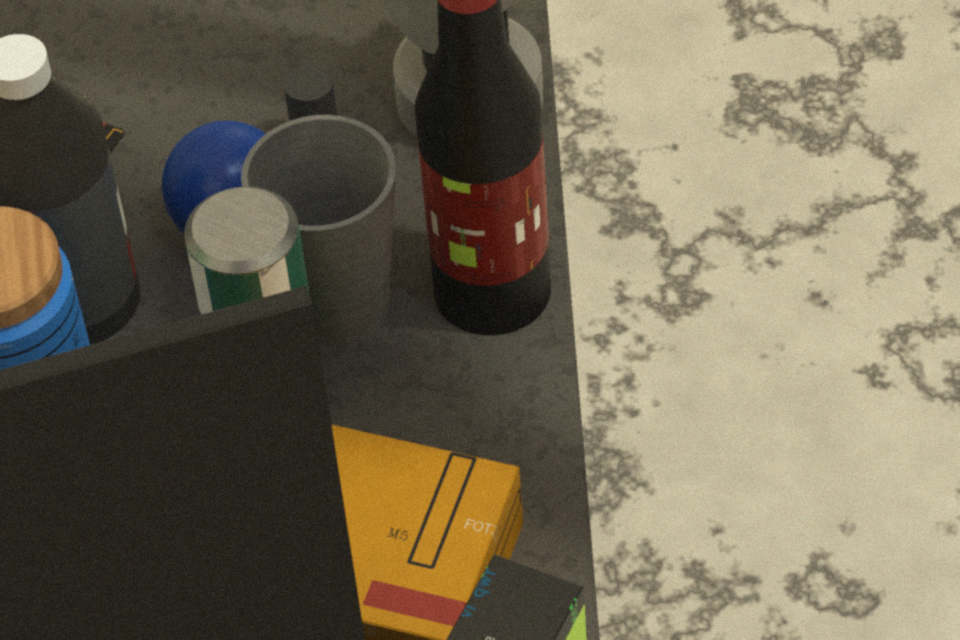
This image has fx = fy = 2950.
Q: Checking: how far is the cup at pixel (332, 190) from my camera right now (meters)? Return JSON.
A: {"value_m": 1.48}
Q: How far do you reckon the point at (568, 527) is from the bottle at pixel (66, 182) (meters)? Return JSON.
A: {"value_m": 0.29}
Q: Which of the bottle at pixel (66, 182) and the point at (141, 357) is at the greater distance from the camera? Return JSON.
A: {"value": "bottle at pixel (66, 182)"}
Q: Need depth of the point at (341, 151) from the camera. I need it in meters. Return JSON.
A: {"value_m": 1.46}
Q: For the log: distance between the cup at pixel (332, 190) and the point at (141, 357) (meters)? Return JSON.
A: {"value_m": 0.56}
Q: Figure out the depth difference between the point at (815, 177) and the closer point at (67, 112)
I need it in meters. Return JSON.
A: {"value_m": 1.13}
